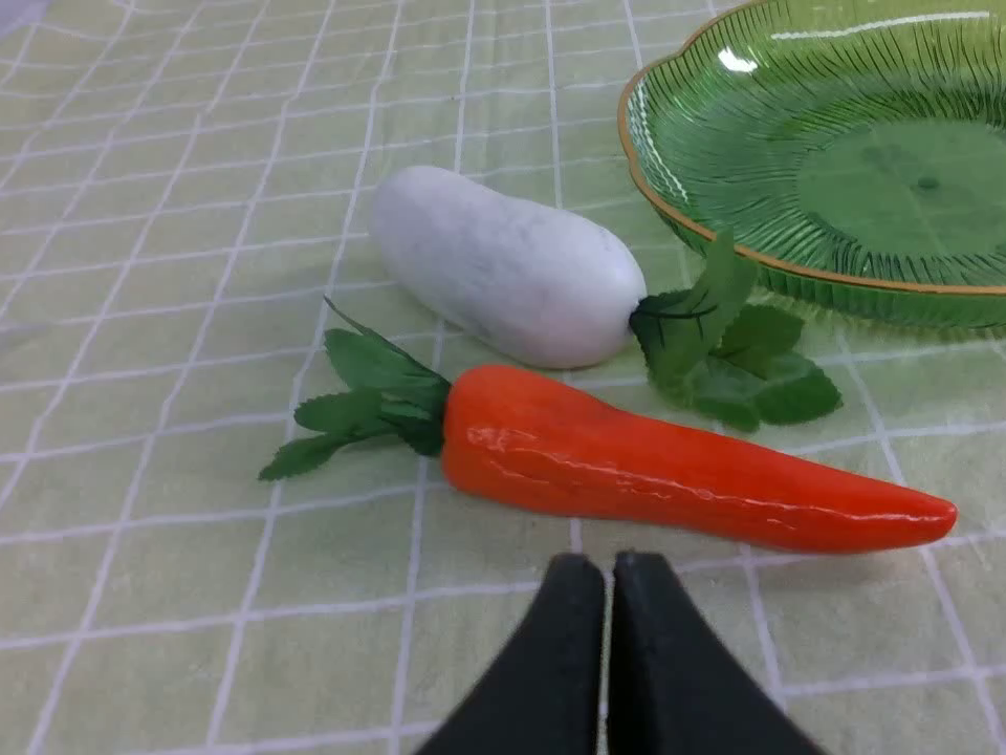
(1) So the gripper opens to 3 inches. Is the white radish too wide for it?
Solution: No
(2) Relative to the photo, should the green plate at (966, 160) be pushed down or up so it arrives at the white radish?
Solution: Down
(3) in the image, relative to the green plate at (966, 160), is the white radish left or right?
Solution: Left
